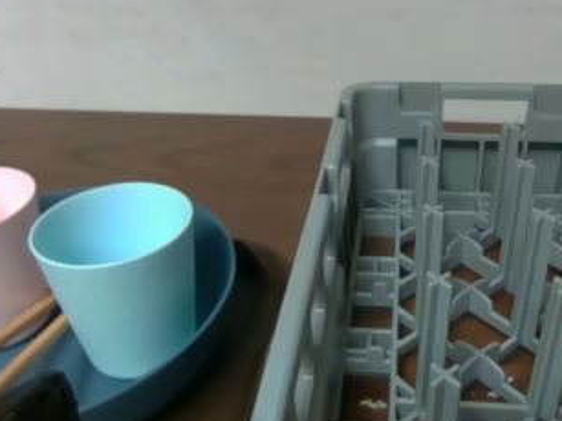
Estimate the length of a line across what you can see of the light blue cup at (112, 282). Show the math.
True span ≈ 6.6 cm
Edge pixels: (63, 307), (192, 243)
Span in pixels = √((192 − 63)² + (307 − 243)²) = 144 px
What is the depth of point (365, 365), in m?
0.312
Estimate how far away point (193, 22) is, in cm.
58.6
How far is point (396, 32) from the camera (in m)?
0.569
